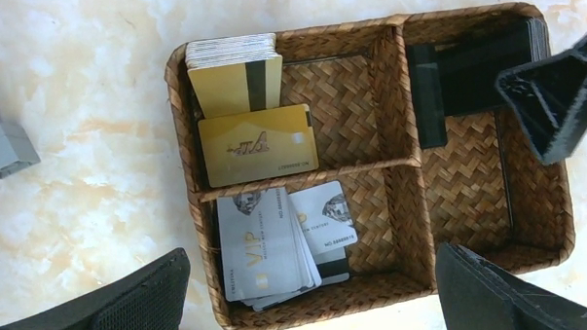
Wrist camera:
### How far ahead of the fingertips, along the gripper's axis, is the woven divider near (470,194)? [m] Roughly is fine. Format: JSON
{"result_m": 0.16}

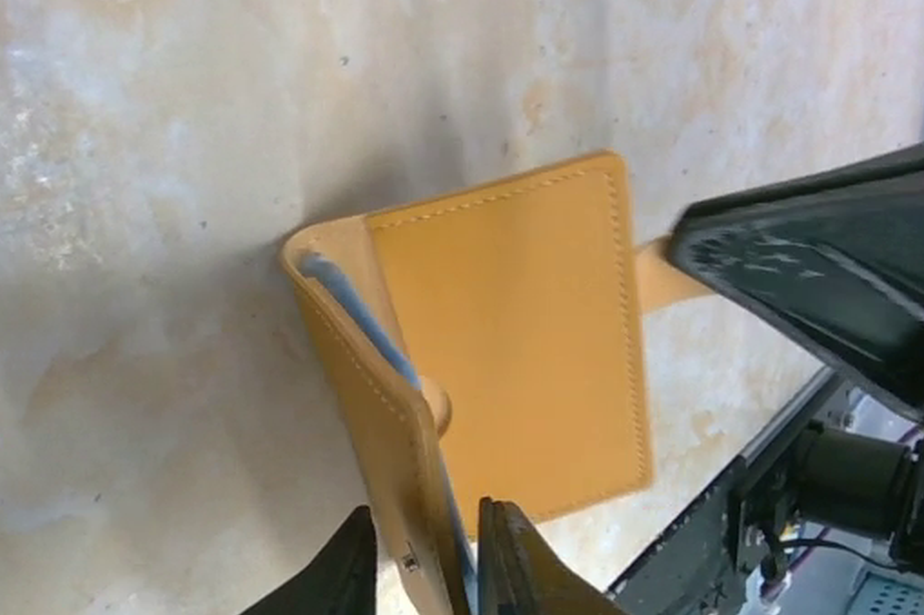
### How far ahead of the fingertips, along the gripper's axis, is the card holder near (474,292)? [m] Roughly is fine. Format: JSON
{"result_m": 0.07}

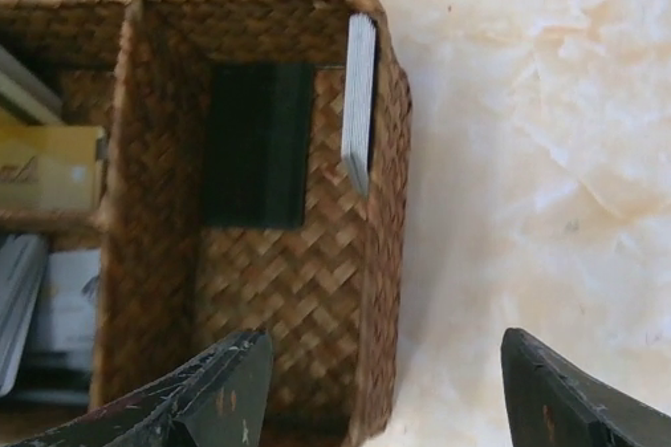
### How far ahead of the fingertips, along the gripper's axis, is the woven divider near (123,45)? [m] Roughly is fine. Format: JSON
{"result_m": 0.14}

